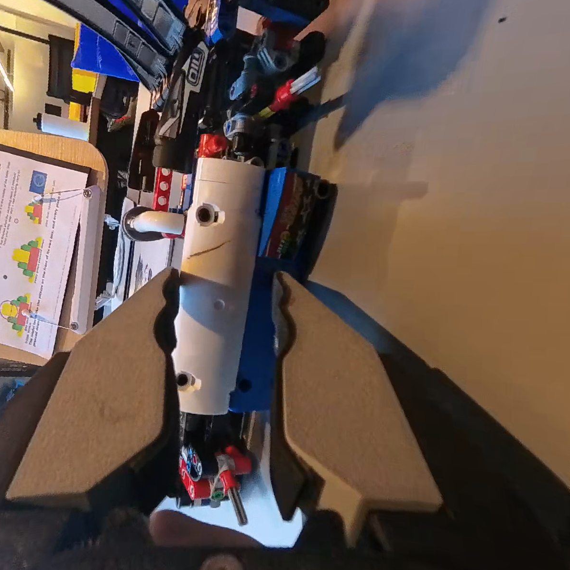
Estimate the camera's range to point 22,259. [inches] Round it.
Point 22,259 lies at roughly 21 in from the camera.

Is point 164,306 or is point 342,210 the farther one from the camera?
Comparing point 342,210 and point 164,306, the more distant object is point 342,210.

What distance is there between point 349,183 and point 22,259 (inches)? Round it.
A string stretched from point 349,183 to point 22,259 would measure 22 in.

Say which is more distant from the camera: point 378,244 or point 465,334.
Of point 378,244 and point 465,334, the one with the larger depth is point 378,244.

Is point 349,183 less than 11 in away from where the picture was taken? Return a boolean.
true

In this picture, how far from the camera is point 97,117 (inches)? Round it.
The distance from the camera to point 97,117 comes out to 61 in.

